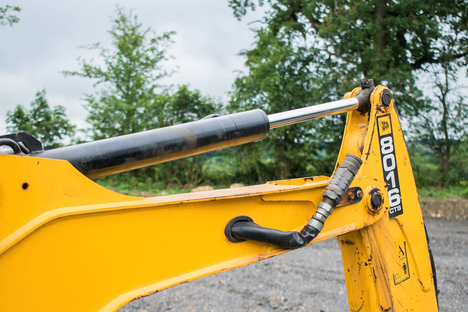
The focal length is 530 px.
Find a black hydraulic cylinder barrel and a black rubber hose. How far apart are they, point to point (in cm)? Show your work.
Black hydraulic cylinder barrel: at (163, 143), depth: about 120.0 cm
Black rubber hose: at (274, 234), depth: about 119.3 cm
Gap in the image plane: about 32.3 cm
Depth gap = 120.0 - 119.3 = 0.7 cm
Distance = sqrt(gap in the image plane^2 + depth gap^2) = sqrt(32.3^2 + 0.7^2) = 32.3 cm
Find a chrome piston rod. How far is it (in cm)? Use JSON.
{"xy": [312, 112], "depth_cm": 138.7}
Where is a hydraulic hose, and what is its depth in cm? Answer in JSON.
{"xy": [314, 224], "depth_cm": 122.9}
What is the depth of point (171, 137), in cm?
121.1
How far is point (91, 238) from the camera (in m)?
1.05
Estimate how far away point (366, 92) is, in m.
1.49
